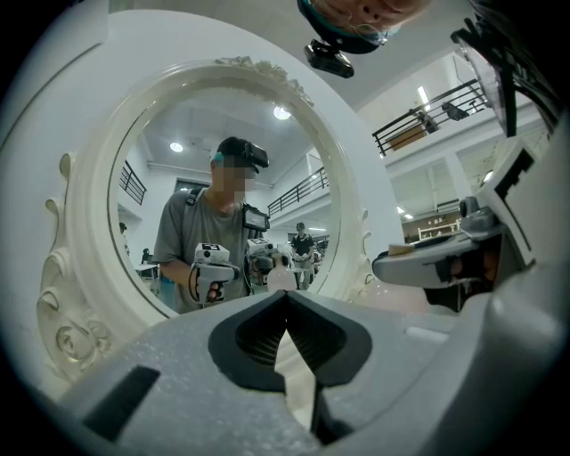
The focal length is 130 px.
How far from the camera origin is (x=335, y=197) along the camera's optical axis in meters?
0.34

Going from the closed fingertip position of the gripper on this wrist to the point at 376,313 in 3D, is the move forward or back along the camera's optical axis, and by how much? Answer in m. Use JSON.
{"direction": "back", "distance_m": 0.050}

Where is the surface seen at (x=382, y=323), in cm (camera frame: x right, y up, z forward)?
(4.9, -4.9, 5.0)

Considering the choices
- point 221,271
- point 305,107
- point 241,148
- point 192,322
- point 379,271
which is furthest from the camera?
point 241,148

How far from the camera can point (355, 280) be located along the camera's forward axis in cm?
26.1

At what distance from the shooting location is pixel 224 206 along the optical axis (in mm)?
510

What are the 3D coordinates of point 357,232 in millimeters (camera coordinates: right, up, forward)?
(170, -13, 294)

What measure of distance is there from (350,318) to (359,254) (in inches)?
10.14

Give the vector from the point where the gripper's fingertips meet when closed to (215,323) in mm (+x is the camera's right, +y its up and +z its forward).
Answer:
(-45, 2, -53)

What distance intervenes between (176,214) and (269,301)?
54.0cm

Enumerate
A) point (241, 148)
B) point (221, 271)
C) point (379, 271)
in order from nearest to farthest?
point (379, 271) < point (221, 271) < point (241, 148)

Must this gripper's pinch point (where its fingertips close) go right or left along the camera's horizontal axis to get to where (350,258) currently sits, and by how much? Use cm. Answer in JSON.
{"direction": "right", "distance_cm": 12.8}

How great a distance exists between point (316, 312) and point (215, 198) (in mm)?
541

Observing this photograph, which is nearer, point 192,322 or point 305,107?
point 192,322

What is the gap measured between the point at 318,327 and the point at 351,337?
1.04 inches

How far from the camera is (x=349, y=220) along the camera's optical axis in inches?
12.02

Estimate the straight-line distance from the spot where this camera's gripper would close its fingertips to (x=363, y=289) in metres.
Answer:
0.25

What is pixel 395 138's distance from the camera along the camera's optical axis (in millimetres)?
2441

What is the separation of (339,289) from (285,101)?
49.8 cm

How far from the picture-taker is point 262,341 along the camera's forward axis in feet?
0.23

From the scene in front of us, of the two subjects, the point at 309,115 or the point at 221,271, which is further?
the point at 309,115

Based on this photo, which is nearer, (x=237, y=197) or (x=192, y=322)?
(x=192, y=322)

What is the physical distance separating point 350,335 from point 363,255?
0.986 ft

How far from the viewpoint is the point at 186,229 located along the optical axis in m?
0.44

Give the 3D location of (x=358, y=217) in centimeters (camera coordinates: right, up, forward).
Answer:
(18.1, 2.2, 30.7)

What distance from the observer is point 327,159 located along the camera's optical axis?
0.35m

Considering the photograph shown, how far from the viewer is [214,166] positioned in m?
0.46
